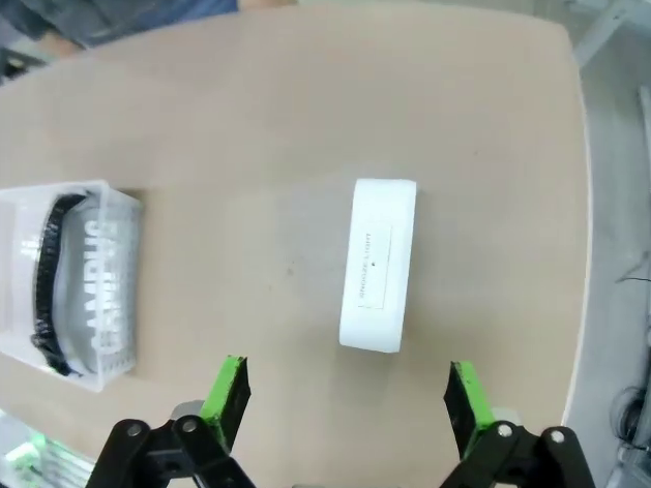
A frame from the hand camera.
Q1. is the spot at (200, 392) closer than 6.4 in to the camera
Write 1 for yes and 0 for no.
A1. 0

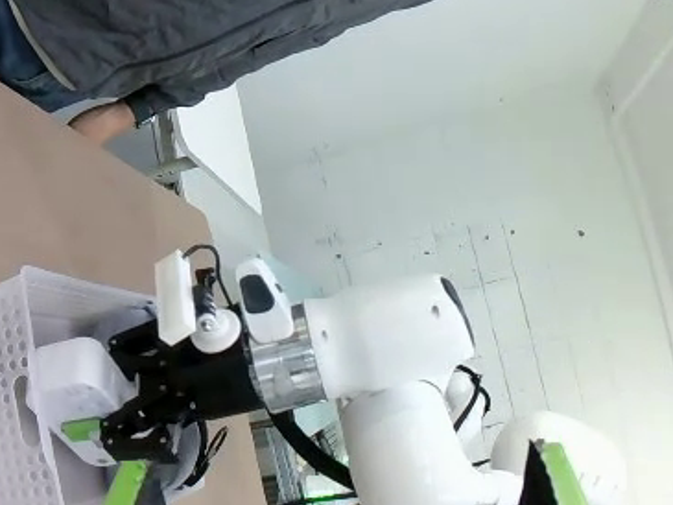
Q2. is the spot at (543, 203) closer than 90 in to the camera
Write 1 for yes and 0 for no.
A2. 0

